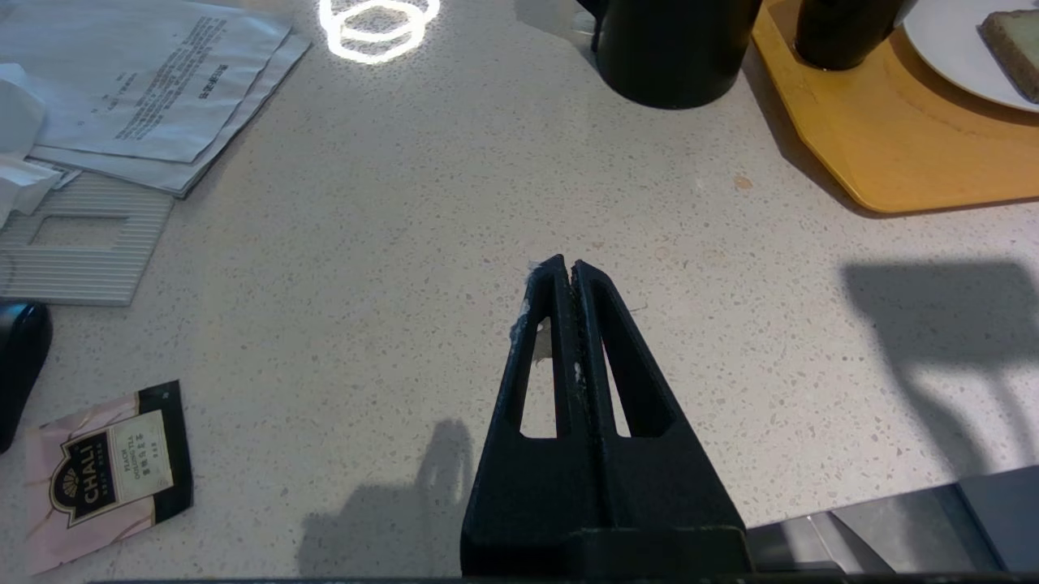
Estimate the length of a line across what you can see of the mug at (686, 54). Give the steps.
Real span ~ 12.6 cm
Endpoints: (595, 54), (743, 54)
Span in pixels = 743 - 595 = 148 px
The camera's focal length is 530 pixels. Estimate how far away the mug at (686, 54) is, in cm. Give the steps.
Depth = focal length * real span / span in pixels = 530 * 12.6 / 148 = 45.1 cm
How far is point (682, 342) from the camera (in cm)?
36.0
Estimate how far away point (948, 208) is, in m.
0.411
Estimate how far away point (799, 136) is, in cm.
41.6
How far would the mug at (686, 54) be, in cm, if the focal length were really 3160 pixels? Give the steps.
Depth = focal length * real span / span in pixels = 3160 * 12.6 / 148 = 269.0 cm
